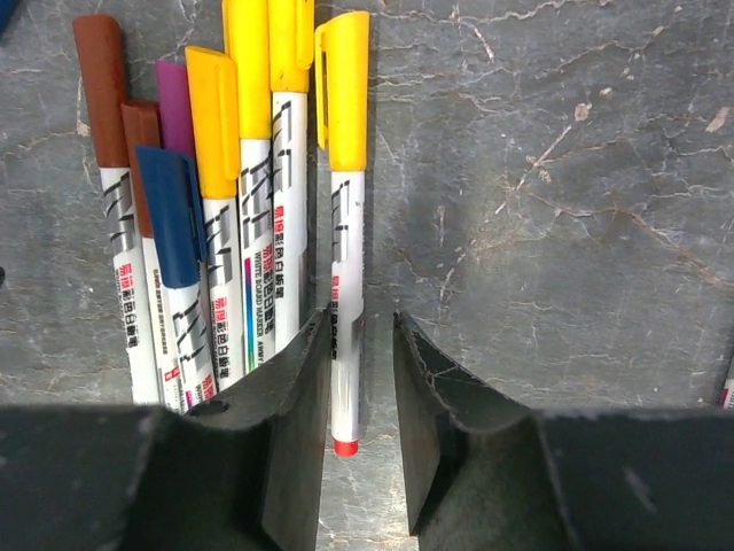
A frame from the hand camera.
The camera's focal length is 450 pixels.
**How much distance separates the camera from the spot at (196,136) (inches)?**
5.0 in.

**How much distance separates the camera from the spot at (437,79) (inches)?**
5.1 in.

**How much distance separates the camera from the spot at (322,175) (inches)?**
5.5 in.

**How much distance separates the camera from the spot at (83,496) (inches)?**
1.2 in.

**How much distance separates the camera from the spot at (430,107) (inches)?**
5.1 in.

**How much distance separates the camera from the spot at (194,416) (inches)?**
2.7 in.

